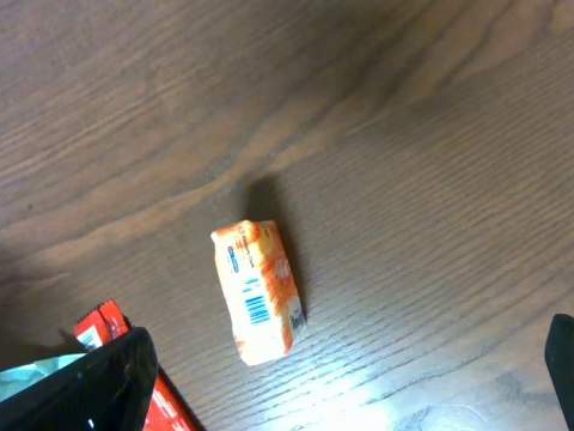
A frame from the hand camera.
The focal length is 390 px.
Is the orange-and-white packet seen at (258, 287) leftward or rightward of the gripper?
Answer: left
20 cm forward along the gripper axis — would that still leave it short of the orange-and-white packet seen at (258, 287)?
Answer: No
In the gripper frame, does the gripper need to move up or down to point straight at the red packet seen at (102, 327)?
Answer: down
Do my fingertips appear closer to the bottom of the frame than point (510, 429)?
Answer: No
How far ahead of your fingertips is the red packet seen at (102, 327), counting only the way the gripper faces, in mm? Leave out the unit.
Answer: 137
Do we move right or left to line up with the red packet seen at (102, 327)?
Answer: left
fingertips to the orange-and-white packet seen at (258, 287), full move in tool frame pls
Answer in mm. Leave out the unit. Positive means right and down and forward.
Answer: [-45, 50, 98]
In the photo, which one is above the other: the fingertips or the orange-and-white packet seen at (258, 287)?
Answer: The orange-and-white packet seen at (258, 287)
